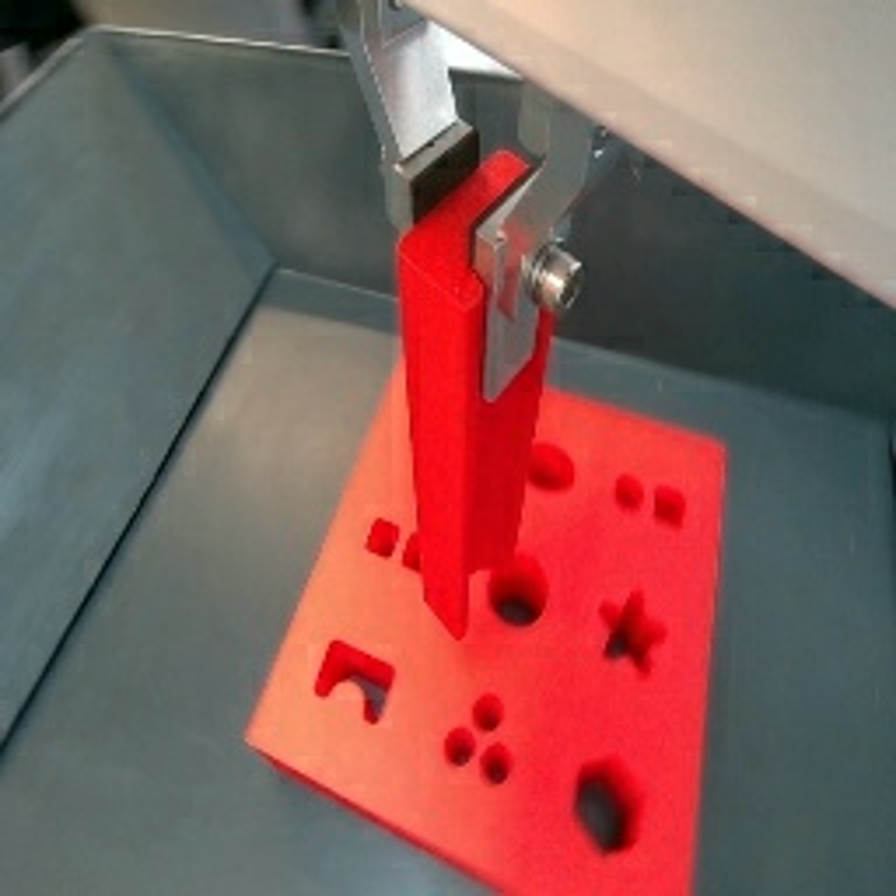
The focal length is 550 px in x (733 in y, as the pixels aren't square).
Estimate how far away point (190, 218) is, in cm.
48.7
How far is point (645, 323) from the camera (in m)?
0.438
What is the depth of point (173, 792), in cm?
33.2
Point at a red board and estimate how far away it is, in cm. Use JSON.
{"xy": [575, 691], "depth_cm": 29.3}
